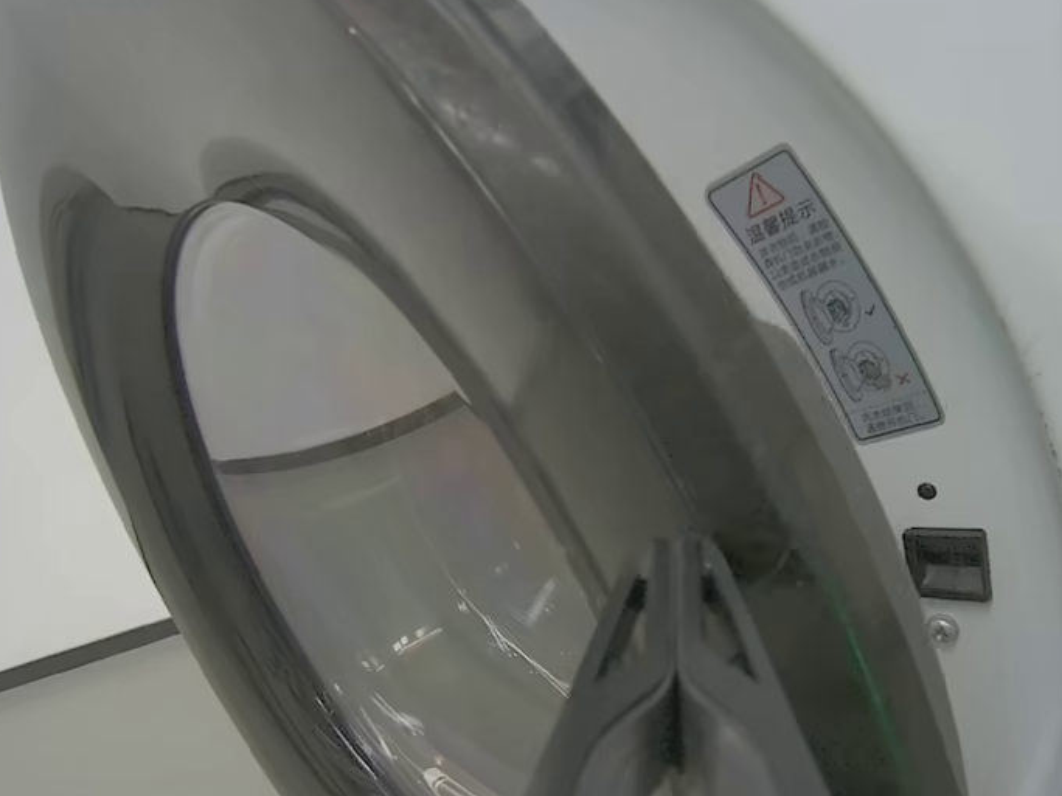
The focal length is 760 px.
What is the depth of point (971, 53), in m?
0.167
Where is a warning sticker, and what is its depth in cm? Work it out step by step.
Position in the image: (767, 202)
Opposite edges: (746, 167), (907, 428)
Apparent size = sqrt((907 - 746)^2 + (428 - 167)^2) = 307 px
Real size: about 9.0 cm
Distance from the camera = focal length * real size / apparent size = 760 * 9.0 / 307 = 22.3 cm
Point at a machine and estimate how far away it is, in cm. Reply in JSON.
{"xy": [837, 222], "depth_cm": 21.3}
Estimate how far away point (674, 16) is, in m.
0.210
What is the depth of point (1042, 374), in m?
0.197
